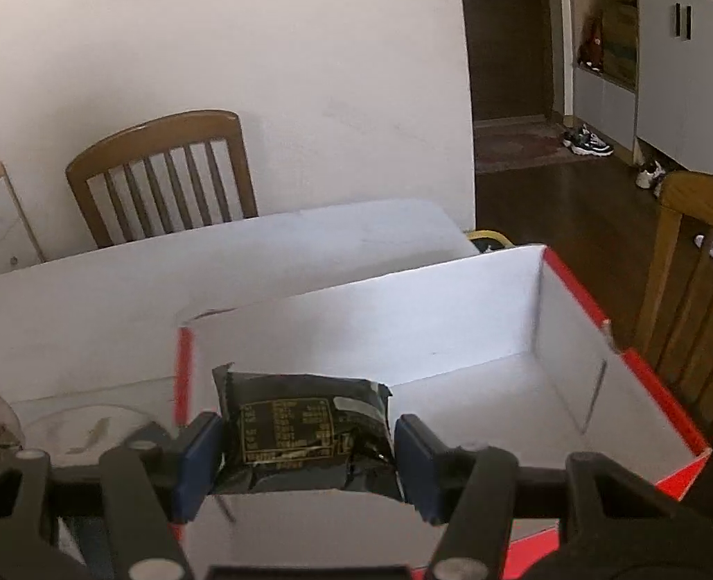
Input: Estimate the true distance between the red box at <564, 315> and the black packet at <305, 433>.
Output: ~27.3cm
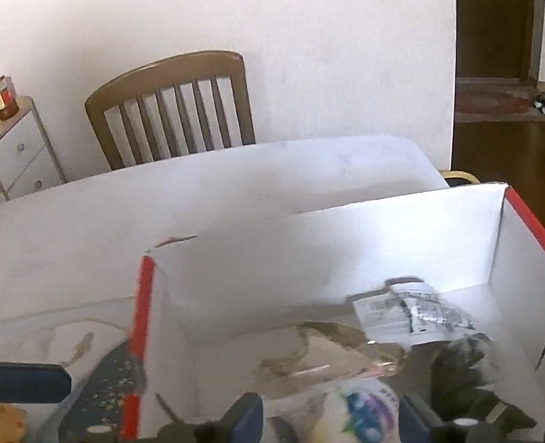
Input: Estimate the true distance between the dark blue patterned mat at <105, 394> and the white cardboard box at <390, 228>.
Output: ~27.9cm
